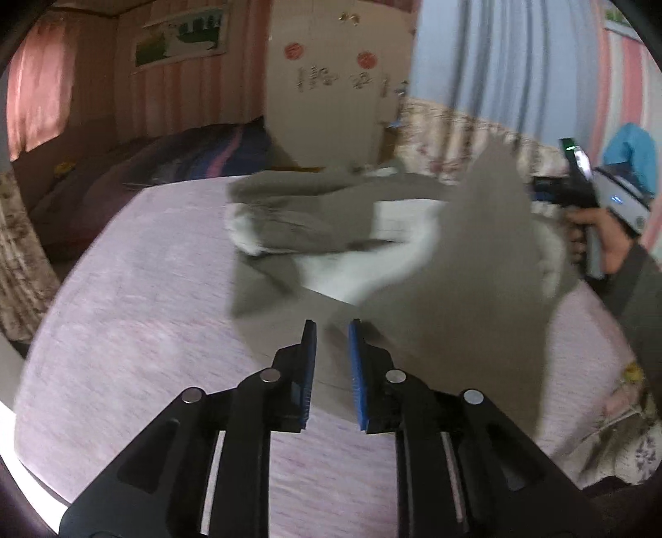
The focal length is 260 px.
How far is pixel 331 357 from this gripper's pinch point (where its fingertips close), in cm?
10.4

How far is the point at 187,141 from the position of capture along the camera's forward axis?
1.87 metres

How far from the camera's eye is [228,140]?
187.0cm

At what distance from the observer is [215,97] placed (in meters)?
2.42

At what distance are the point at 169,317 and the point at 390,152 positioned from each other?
2173mm

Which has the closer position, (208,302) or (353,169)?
(208,302)

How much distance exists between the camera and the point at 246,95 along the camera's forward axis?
8.264 feet

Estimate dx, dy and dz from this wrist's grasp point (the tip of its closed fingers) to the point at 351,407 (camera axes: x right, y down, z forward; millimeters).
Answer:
(17, 80, 54)

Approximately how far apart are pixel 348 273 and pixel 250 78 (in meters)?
3.23

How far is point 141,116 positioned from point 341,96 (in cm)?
259.2

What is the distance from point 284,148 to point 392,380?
2.83 meters

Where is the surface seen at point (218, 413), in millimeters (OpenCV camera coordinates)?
(-36, 48, 67)

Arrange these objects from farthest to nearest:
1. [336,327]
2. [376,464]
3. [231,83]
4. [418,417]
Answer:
[231,83] > [336,327] > [376,464] > [418,417]

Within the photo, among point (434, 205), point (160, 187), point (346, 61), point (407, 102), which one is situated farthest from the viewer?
point (346, 61)

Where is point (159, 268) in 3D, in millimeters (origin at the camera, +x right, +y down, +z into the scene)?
(-248, 5, 311)

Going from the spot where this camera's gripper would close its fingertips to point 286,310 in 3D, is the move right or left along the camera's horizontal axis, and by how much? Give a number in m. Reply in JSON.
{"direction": "left", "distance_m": 0.046}

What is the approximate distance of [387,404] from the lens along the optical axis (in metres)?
0.07

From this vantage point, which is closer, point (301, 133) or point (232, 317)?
point (232, 317)

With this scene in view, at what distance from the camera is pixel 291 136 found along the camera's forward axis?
2.47 metres

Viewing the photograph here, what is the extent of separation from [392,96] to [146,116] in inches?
121.60

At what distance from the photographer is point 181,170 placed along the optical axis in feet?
4.02

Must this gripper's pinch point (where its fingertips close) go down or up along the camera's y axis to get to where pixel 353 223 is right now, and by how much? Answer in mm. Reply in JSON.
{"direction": "up", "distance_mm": 92}

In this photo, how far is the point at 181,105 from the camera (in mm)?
2338

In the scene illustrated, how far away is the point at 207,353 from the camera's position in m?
0.22

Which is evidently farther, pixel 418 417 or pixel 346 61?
pixel 346 61

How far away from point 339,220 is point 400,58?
2.95 m

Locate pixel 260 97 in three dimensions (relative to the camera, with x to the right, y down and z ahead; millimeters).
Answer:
(-876, -2070, 2570)
